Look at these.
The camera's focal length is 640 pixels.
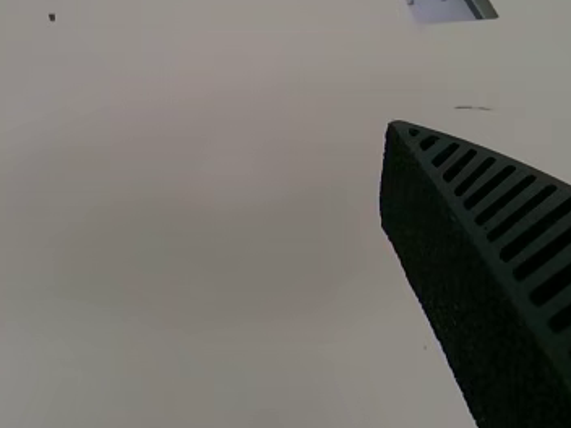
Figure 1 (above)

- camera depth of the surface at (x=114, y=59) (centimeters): 35
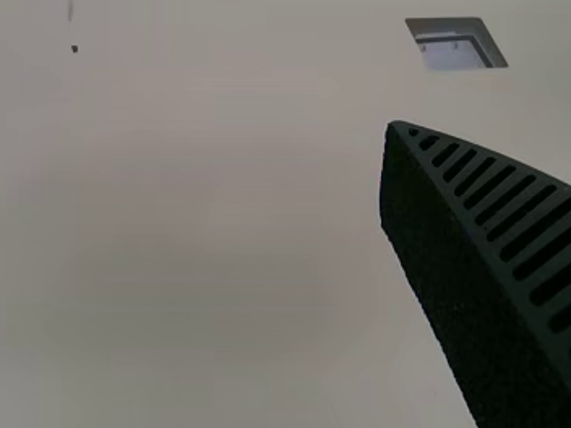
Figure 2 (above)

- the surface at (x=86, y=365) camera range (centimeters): 28
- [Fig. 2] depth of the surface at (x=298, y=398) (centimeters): 30
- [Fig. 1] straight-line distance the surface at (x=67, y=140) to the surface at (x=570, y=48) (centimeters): 33
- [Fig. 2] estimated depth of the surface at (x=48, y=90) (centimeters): 35
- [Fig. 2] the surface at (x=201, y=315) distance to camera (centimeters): 31
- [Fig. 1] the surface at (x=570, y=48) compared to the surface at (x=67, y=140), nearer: surface at (x=67, y=140)
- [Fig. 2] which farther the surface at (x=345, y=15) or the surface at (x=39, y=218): surface at (x=345, y=15)
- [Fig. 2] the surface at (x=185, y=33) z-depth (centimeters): 40
